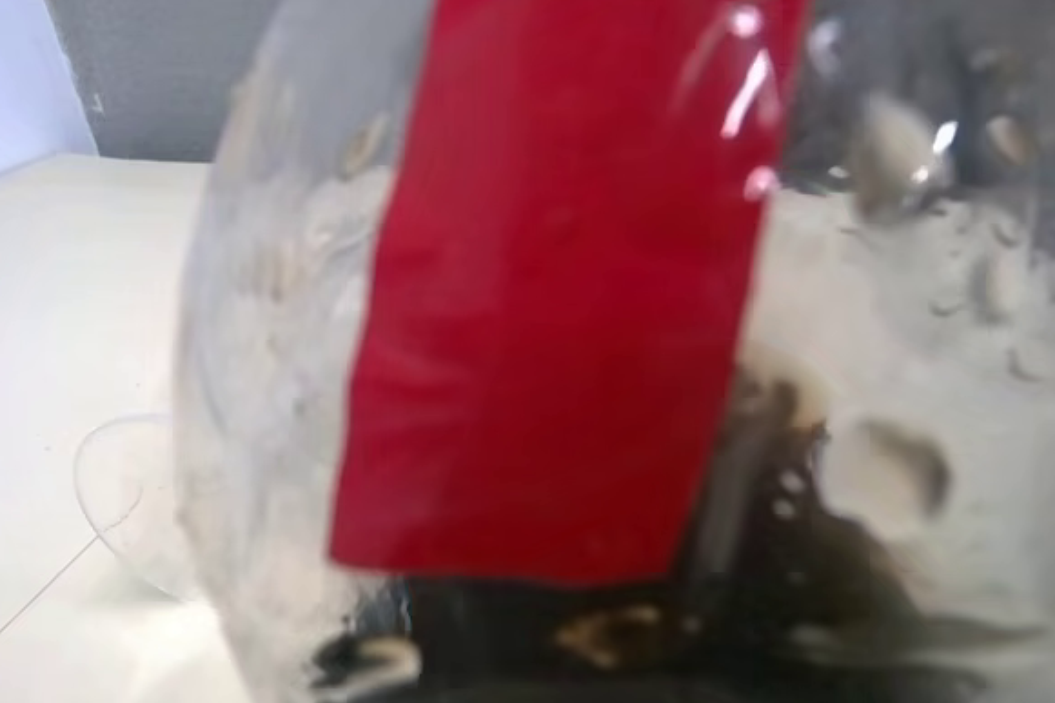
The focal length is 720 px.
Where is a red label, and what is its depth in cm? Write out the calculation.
Position in the image: (567, 249)
Endpoints: (382, 235), (740, 314)
Apparent size = √((740 - 382)² + (314 - 235)²) = 367 px
Physical size ≈ 6.2 cm
Depth = focal length × physical size / apparent size = 720 × 6.2 / 367 = 12.2 cm
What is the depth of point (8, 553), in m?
0.25
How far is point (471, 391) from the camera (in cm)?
10.5
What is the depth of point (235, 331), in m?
0.18
